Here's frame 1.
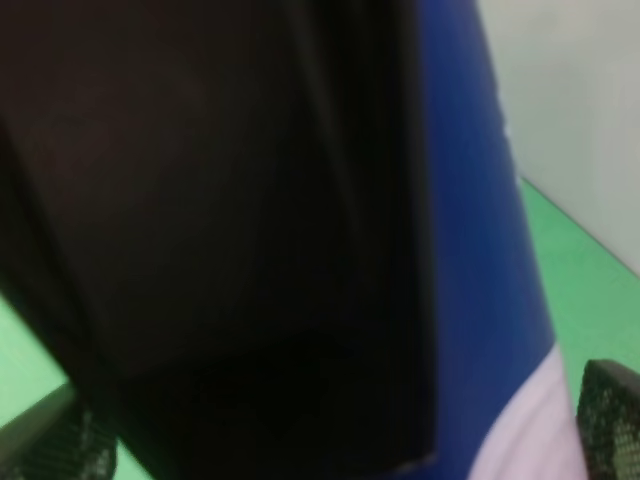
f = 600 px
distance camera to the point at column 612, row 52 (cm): 39
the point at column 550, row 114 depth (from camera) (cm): 45
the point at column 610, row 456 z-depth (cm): 11
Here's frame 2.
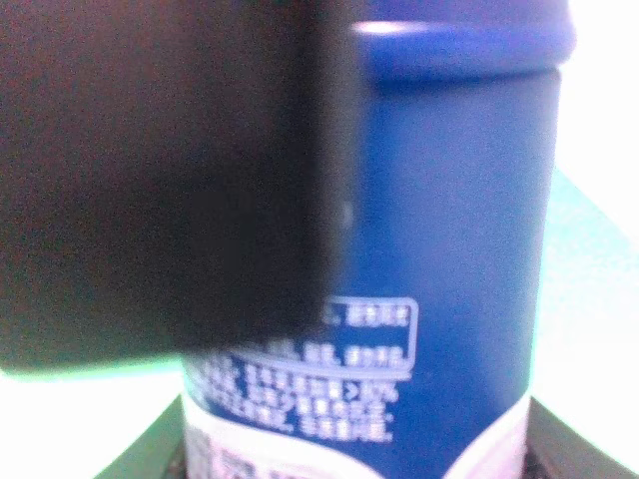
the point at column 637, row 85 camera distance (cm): 39
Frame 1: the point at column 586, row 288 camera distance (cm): 47
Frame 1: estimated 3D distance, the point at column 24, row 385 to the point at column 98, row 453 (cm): 24
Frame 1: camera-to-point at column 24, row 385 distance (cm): 32
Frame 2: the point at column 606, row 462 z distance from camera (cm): 10
